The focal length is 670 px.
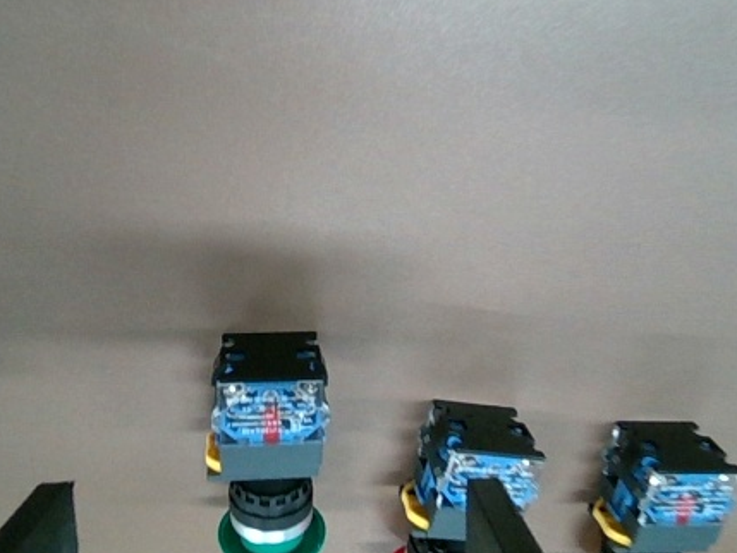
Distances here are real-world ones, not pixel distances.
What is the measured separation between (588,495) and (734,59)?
172 millimetres

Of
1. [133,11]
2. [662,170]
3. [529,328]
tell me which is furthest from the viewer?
[529,328]

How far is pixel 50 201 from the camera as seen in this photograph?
0.192 meters

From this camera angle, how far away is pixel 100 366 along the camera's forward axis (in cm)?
22.0

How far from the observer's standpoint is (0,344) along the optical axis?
211 millimetres

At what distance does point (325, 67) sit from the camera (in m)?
0.187

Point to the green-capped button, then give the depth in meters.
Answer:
[270,469], 0.213 meters

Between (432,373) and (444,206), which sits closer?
(444,206)

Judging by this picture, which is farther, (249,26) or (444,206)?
(444,206)

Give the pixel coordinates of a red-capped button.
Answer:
[459, 521]

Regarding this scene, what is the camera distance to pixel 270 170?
0.650 feet

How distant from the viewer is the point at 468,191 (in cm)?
21.1

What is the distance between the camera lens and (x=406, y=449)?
25.5cm

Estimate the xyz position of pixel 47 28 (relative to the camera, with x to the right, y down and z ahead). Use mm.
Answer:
(-87, -67, 170)

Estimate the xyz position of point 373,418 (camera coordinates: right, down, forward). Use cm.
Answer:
(0.1, 5.2, 24.6)

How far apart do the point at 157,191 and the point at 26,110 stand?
43 millimetres

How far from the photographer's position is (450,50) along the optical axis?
0.190m

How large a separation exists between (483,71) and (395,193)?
4.4 cm

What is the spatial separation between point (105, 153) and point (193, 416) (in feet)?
0.324
